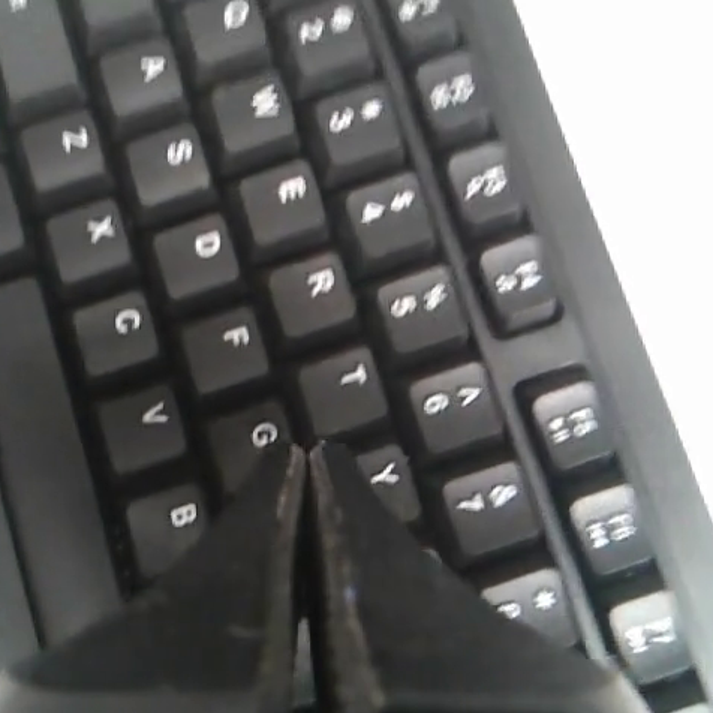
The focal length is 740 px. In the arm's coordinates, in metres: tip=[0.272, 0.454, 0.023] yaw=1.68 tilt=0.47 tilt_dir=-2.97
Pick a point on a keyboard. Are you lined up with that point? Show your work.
Keyboard: pixel (180, 238)
Spot straight below the gripper: (306, 519)
Gap right in the picture ≈ -0.025 m
Gap up in the picture ≈ 0.053 m
Picture right, in the arm's axes = (cos(yaw), sin(yaw)) = (cos(1.68), sin(1.68)) = (-0.109, 0.994)
Picture up, in the arm's axes = (-sin(yaw), cos(yaw)) = (-0.994, -0.109)
Move = gap right × picture right + gap up × picture up = -0.025 × (-0.109, 0.994) + 0.053 × (-0.994, -0.109) = (-0.050, -0.031) m
Goal = tip + move = (0.272, 0.454) + (-0.050, -0.031) = (0.222, 0.423) m
Distance to move = √((-0.050)² + (-0.031)²) = 0.059 m
Lined up (within 0.02 m)? 0.059 ≥ 0.02, so no
